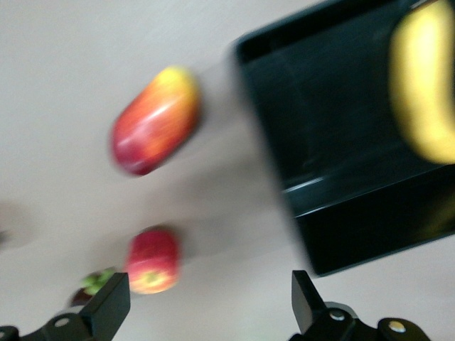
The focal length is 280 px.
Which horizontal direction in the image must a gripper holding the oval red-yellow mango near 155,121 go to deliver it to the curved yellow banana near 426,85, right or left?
right
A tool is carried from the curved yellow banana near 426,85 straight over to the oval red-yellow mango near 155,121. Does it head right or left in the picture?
left
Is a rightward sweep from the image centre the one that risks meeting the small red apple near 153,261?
no
